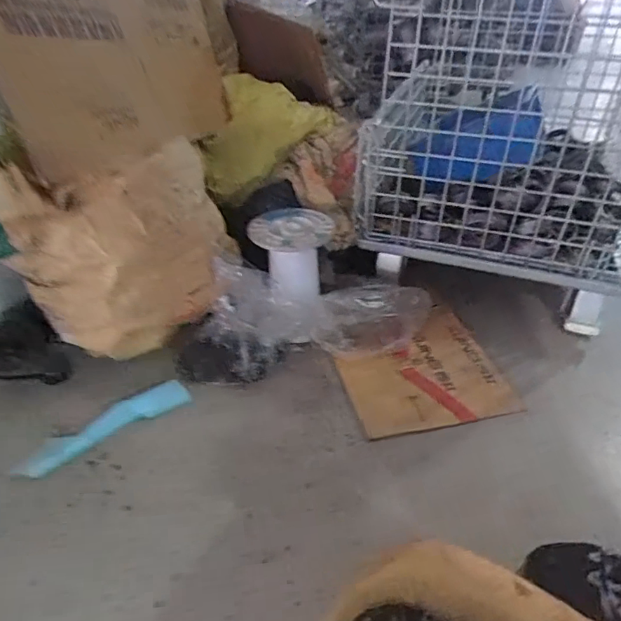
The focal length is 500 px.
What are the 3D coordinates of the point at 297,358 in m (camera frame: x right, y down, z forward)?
(-0.026, 0.097, 1.007)

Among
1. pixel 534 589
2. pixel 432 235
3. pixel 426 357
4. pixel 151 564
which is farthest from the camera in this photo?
pixel 432 235

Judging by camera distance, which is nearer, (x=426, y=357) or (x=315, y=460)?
(x=315, y=460)

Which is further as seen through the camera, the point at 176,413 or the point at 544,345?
the point at 544,345

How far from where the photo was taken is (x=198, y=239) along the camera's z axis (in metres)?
0.92

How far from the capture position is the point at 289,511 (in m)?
0.74

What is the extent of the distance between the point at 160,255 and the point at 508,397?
701 mm

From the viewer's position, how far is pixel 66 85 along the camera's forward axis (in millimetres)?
846

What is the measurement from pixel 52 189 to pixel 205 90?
53.4 cm

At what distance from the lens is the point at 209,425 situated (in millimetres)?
875

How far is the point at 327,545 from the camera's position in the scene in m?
0.70

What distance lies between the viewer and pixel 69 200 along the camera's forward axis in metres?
0.83

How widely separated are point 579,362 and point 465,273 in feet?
0.99

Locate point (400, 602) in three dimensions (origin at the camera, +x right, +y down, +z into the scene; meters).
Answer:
(0.107, 0.346, 0.592)

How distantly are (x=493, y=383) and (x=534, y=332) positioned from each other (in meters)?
0.22

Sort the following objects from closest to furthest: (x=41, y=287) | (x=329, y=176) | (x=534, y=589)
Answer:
(x=534, y=589) < (x=41, y=287) < (x=329, y=176)

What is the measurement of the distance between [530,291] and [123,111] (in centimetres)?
94.4

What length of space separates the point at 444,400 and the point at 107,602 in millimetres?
624

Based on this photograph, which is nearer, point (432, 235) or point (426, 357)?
point (426, 357)

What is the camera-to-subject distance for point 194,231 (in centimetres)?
90.9

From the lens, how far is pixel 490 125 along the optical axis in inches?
38.26

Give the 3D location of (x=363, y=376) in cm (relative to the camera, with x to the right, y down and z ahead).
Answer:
(10.4, 13.0, 98.2)

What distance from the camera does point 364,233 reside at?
1168 millimetres
